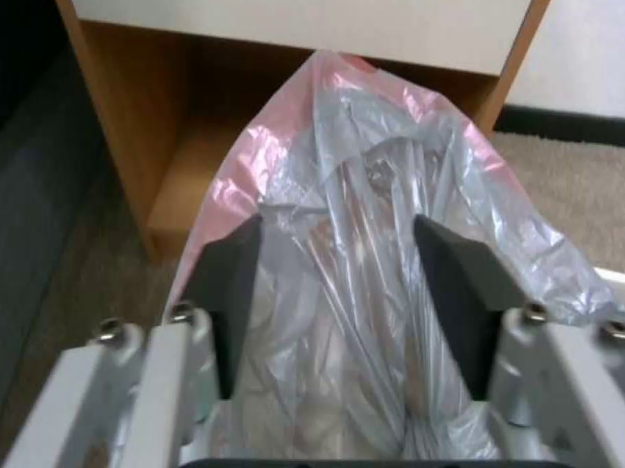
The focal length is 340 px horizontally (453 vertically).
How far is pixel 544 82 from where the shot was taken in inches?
25.62

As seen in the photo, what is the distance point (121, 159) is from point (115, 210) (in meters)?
0.18

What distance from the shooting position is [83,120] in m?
0.51

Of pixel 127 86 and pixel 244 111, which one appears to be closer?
pixel 127 86

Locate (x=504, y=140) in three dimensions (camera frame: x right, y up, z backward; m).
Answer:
(0.401, 0.146, -0.707)

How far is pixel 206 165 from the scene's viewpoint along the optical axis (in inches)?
19.97

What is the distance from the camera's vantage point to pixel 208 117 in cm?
55.7

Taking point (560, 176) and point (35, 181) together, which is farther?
point (560, 176)

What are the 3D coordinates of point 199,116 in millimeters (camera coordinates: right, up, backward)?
(-187, 145, -554)

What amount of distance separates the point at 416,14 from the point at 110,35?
288 mm

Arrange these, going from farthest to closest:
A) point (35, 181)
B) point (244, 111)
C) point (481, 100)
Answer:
point (244, 111) > point (35, 181) > point (481, 100)

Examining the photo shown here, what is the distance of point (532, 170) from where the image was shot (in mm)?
675

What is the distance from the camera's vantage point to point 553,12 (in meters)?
0.58

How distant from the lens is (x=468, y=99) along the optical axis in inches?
13.86

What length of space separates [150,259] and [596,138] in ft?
2.88

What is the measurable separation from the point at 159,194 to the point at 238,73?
0.798ft

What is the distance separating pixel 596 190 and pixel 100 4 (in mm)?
828

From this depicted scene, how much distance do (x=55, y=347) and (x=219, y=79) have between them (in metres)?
0.40

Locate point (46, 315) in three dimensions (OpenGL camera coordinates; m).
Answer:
(-0.356, -0.082, -0.442)

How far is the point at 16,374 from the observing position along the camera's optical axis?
15.99 inches

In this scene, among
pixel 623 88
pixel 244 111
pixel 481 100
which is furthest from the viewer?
pixel 623 88

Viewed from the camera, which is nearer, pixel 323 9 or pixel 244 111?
pixel 323 9

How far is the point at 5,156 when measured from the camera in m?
0.38
